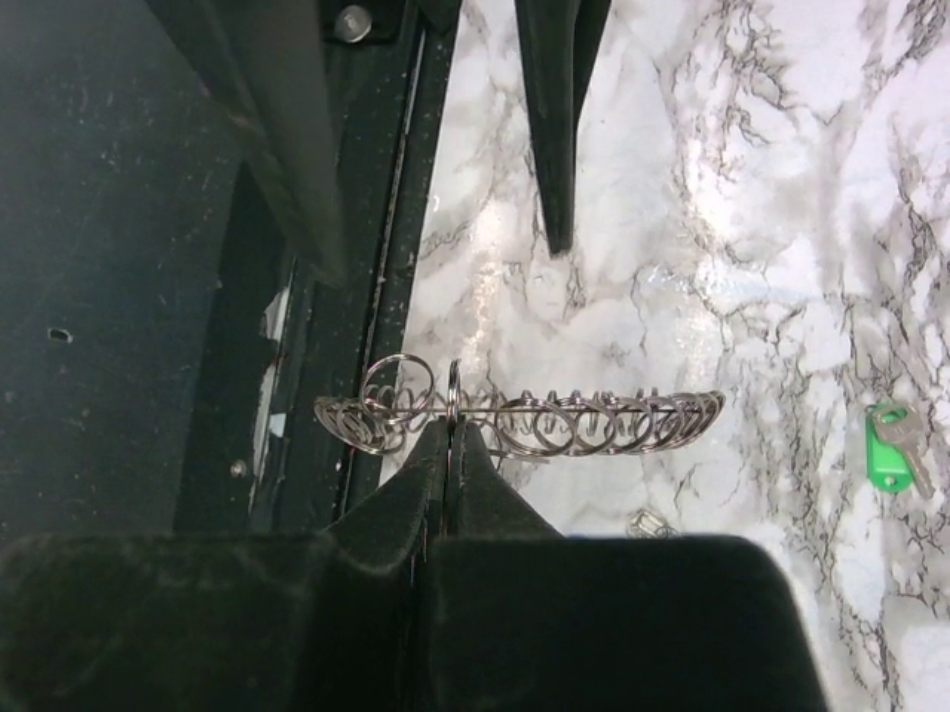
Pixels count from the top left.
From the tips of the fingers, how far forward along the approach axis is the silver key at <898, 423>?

10.0cm.

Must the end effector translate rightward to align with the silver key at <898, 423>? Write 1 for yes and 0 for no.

1

